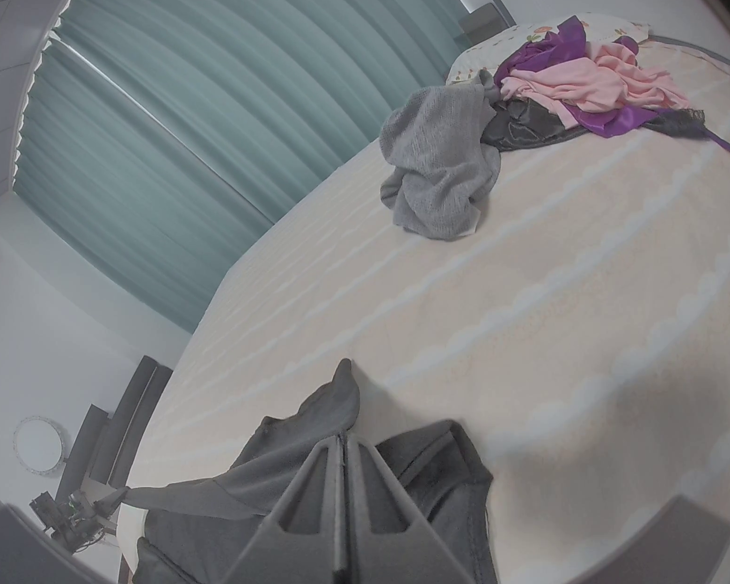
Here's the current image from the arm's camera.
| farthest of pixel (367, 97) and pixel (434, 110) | Pixel (367, 97). |
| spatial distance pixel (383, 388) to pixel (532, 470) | 11.9 cm. |
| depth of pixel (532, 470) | 9.3 cm. |
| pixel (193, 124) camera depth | 107.9 cm. |
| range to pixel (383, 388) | 18.6 cm. |
